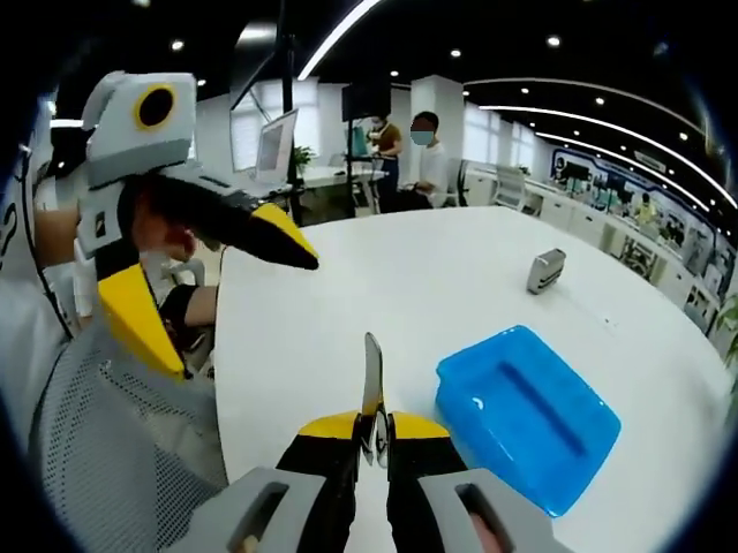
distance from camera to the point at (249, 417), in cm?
19.5 cm

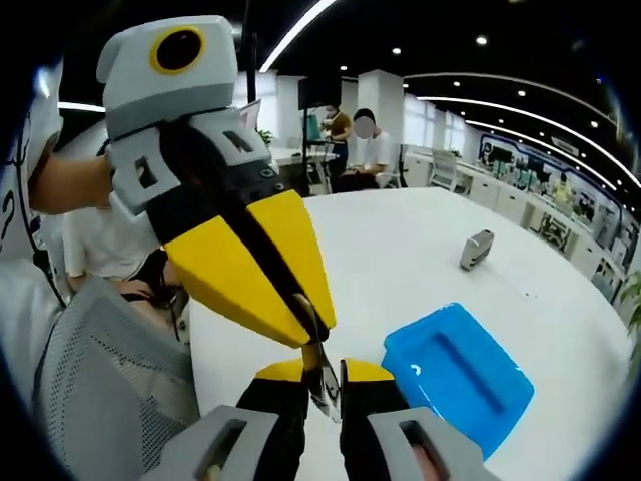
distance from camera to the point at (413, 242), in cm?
46.5 cm

